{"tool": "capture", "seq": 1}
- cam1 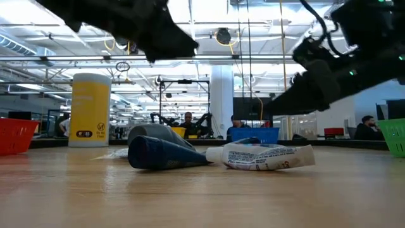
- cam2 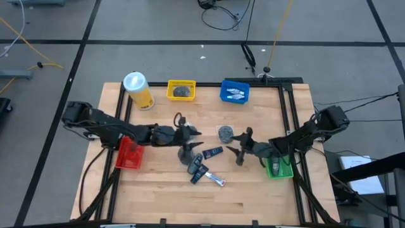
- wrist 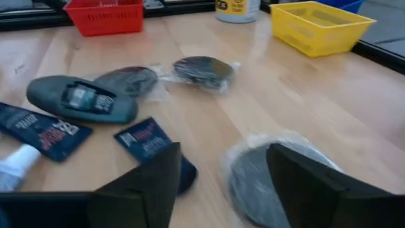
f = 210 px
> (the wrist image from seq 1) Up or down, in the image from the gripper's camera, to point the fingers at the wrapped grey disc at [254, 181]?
down
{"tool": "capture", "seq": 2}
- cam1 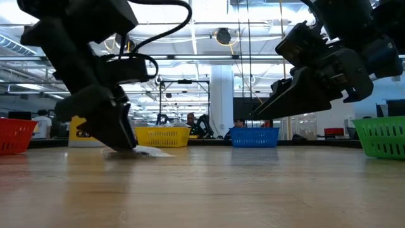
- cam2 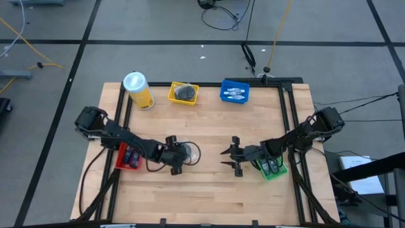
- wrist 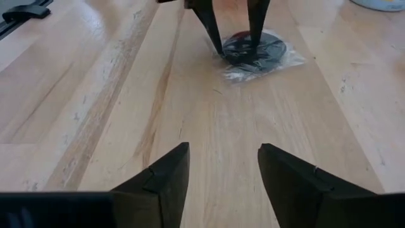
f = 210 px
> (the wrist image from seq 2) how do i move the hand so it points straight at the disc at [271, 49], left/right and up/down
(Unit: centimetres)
right: 8.2 centimetres; up: 4.0 centimetres
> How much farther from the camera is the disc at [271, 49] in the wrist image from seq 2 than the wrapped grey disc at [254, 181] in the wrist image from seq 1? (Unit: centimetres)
11.2 centimetres
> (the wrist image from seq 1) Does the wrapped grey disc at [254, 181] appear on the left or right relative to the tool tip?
right
